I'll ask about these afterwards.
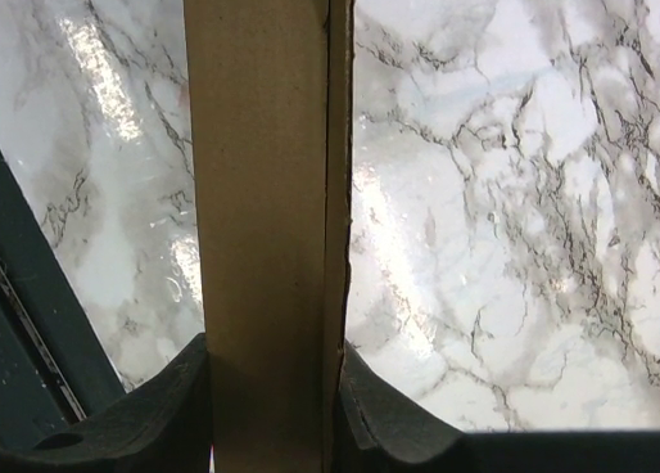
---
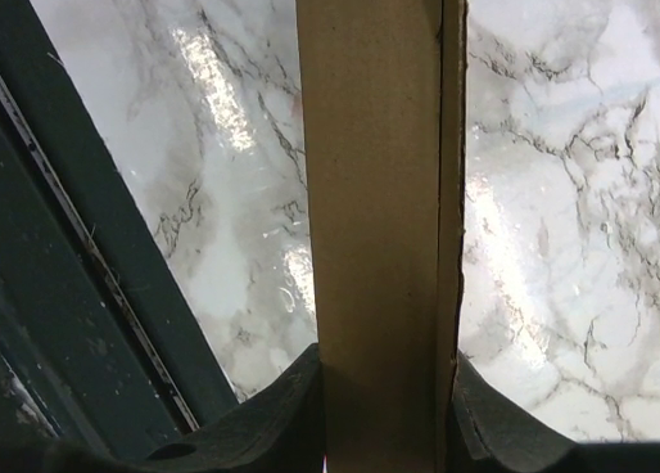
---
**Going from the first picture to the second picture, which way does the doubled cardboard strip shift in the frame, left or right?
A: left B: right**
B

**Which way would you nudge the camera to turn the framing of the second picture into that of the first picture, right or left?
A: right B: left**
A

